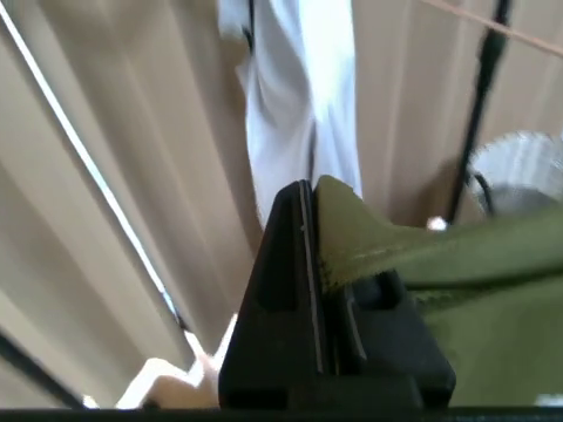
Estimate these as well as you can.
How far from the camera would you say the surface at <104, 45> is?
530 mm
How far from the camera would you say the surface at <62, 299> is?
753 mm
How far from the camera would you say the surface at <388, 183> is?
976 mm
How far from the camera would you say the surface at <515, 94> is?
1029 mm
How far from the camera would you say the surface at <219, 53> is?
596 mm
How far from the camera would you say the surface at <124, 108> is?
595 mm
